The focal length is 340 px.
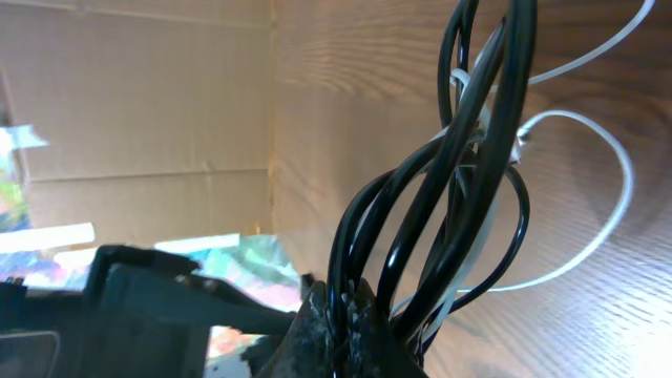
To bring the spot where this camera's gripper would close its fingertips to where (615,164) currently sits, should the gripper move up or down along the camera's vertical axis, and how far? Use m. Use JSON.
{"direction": "up", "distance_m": 0.048}

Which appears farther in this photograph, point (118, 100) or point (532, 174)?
point (118, 100)

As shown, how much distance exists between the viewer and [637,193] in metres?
0.181

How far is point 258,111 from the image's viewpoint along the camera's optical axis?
93.6 centimetres

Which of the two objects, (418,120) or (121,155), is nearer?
(418,120)

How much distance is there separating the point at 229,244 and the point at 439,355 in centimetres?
81.6

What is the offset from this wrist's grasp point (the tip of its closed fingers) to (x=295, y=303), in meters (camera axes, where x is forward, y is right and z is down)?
(1.110, -0.132, 0.377)

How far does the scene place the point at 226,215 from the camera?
1004 millimetres

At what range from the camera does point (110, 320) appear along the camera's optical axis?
0.151 metres

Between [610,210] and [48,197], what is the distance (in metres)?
1.055

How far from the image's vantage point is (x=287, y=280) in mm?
1163

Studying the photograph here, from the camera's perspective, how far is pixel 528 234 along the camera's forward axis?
24.3 centimetres

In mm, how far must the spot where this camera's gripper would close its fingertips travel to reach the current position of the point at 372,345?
34

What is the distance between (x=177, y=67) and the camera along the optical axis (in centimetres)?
83.0

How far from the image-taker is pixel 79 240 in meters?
0.876

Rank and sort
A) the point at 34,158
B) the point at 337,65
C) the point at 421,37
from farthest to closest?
1. the point at 34,158
2. the point at 337,65
3. the point at 421,37

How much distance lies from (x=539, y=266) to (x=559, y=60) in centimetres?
13.8

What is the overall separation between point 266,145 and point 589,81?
0.851 metres

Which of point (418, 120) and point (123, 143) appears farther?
point (123, 143)

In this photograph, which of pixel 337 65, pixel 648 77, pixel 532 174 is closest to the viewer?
pixel 648 77

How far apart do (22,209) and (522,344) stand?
3.438 feet

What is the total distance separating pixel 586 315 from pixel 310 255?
1.845 ft

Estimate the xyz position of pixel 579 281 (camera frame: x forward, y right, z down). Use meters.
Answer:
(0.212, 0.155, 0.059)

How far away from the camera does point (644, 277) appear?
0.181m

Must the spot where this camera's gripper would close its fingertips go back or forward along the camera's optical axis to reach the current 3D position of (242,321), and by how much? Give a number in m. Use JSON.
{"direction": "forward", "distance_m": 0.058}

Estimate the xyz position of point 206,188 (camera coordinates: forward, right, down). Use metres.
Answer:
(0.954, -0.355, 0.003)

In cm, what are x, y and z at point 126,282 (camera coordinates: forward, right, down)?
(15.3, -9.4, 4.3)
